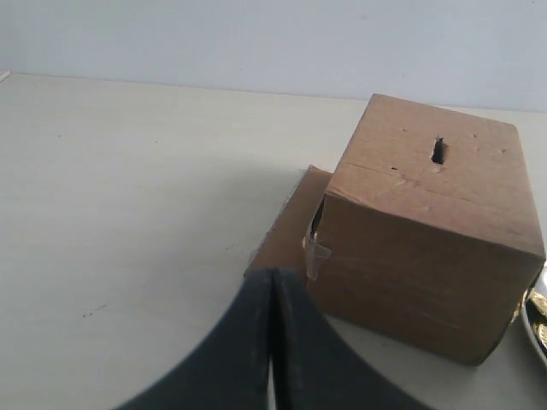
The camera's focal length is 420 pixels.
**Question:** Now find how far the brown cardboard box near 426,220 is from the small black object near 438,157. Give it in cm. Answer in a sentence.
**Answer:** It comes to 8.9cm.

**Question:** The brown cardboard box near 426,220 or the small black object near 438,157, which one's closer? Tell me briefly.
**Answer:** The brown cardboard box, by the look of it.

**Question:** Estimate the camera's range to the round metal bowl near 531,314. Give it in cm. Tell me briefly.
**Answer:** Around 32.4cm.

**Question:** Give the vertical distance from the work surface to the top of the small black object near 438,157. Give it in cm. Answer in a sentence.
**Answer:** Its top is 10.4cm up.

